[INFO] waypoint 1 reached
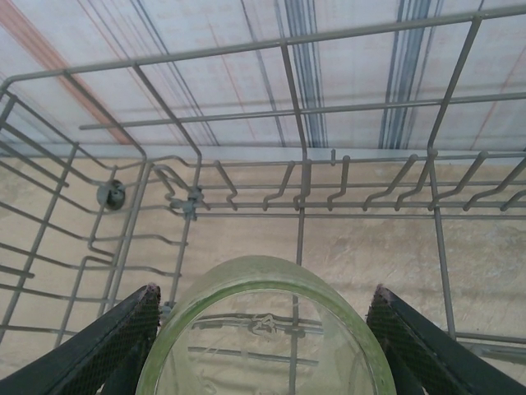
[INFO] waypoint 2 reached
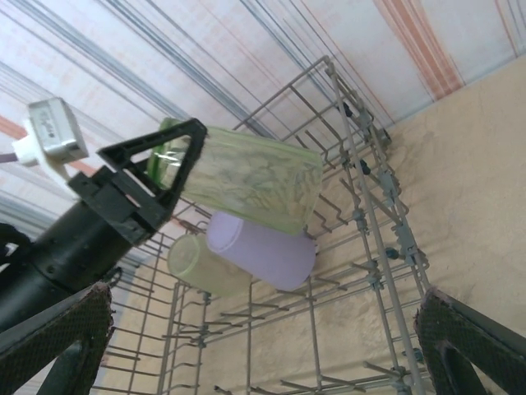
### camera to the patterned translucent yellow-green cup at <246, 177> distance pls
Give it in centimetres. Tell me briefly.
Around 26.8cm.

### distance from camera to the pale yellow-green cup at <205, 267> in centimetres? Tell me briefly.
Roughly 42.7cm.

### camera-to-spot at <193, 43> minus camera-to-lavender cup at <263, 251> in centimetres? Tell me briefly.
Depth difference is 8.3cm.

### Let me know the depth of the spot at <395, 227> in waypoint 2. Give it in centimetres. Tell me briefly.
The camera is 32.2cm from the spot at <395, 227> in waypoint 2.

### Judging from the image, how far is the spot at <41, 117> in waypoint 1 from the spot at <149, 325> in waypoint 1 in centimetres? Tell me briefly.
Around 43.4cm.

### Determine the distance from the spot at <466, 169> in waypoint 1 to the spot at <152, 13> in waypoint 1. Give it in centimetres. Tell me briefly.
approx 31.2cm

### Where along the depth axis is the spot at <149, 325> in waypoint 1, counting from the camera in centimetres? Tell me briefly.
The depth is 8.6cm.

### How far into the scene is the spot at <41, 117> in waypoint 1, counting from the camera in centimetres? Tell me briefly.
Maybe 41.2cm.

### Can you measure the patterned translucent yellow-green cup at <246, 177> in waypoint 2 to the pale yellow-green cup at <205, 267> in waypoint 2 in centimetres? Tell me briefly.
Roughly 20.3cm.

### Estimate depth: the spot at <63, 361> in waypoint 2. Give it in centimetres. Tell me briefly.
Estimated at 8.5cm.

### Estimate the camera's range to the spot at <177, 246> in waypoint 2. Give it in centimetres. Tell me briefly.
About 44.8cm from the camera.

